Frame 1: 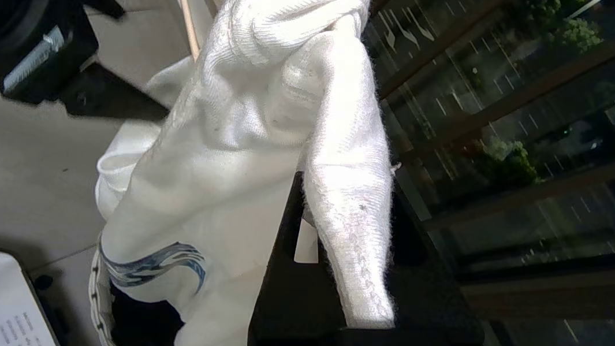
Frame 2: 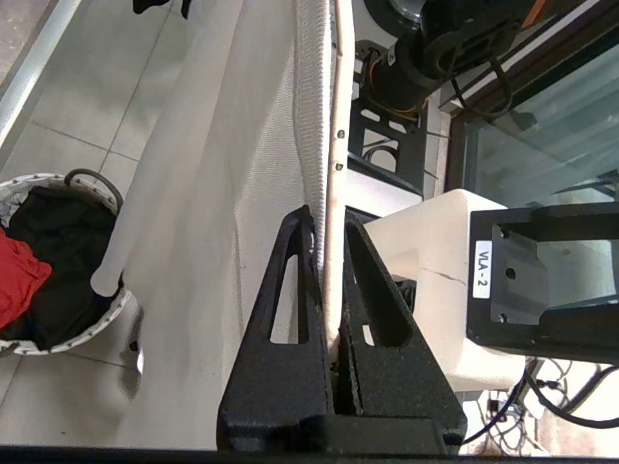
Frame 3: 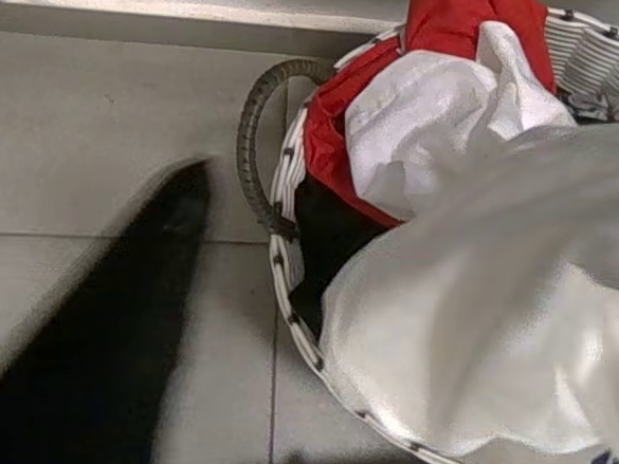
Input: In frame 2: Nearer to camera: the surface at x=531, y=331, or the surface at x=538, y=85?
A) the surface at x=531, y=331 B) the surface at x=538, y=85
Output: A) the surface at x=531, y=331
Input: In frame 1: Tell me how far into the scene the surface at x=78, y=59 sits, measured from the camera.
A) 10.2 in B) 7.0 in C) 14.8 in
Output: B) 7.0 in
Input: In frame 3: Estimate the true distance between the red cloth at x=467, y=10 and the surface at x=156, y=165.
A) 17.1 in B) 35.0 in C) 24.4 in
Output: A) 17.1 in
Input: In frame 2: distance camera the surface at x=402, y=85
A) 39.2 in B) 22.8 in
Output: B) 22.8 in
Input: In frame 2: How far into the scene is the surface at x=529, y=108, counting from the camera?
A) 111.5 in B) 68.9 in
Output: B) 68.9 in
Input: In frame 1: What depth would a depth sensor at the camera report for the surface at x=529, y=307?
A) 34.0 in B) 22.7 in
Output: B) 22.7 in
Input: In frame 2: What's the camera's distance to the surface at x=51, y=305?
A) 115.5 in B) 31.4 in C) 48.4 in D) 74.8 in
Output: B) 31.4 in
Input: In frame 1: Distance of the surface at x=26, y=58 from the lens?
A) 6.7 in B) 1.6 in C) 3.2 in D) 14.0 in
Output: A) 6.7 in
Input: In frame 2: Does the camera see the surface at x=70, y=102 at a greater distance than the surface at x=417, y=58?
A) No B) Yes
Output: B) Yes
